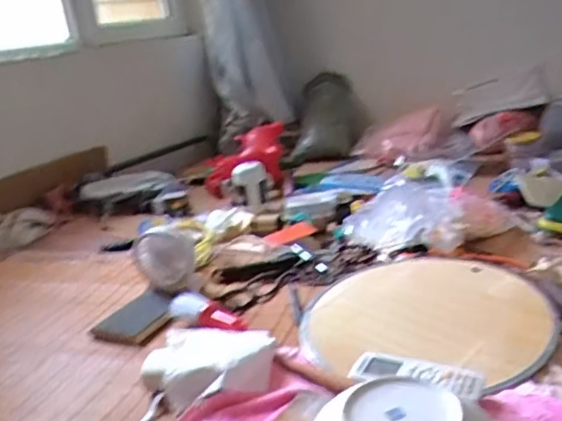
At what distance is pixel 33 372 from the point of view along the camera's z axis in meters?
0.854

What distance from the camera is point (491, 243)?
1.107 m

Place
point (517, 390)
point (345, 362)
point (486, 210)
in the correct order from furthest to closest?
1. point (486, 210)
2. point (345, 362)
3. point (517, 390)

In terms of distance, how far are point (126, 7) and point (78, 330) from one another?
180.9 cm

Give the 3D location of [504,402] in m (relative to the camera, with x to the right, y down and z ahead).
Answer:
(0.247, 0.213, 0.633)

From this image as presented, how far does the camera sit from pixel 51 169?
1.626m

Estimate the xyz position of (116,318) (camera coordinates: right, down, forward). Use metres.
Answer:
(-0.266, 0.174, 0.944)

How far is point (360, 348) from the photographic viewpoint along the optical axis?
743 millimetres

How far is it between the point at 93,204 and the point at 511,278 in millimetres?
1136

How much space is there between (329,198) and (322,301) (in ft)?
1.682

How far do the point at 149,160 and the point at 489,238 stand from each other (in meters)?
1.539

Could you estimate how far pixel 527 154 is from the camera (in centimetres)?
155.0

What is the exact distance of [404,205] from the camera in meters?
1.044

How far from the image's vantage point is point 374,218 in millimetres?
1145

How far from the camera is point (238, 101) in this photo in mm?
2104

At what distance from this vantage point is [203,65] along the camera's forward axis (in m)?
2.012

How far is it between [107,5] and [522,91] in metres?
1.738

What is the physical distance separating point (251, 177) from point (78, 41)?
0.817 meters

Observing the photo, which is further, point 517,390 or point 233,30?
point 233,30

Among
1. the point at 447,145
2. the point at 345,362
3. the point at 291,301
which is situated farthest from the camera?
the point at 447,145

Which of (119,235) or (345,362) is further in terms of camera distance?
(119,235)

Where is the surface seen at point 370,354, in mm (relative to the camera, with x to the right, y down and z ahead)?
(111, 180, 716)

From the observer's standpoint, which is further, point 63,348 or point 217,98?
point 217,98
